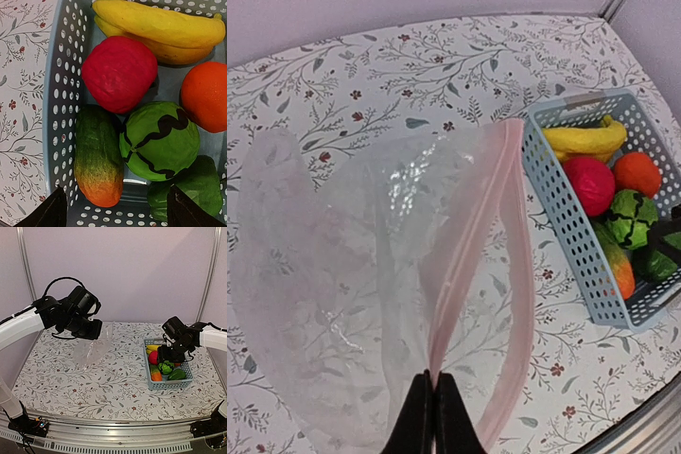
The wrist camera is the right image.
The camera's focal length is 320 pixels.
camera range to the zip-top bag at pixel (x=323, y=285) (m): 0.331
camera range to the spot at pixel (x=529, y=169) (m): 0.416
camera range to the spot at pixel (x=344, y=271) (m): 0.341
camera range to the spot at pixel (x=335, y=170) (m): 0.383
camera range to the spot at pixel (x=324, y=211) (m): 0.357
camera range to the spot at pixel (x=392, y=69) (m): 0.443
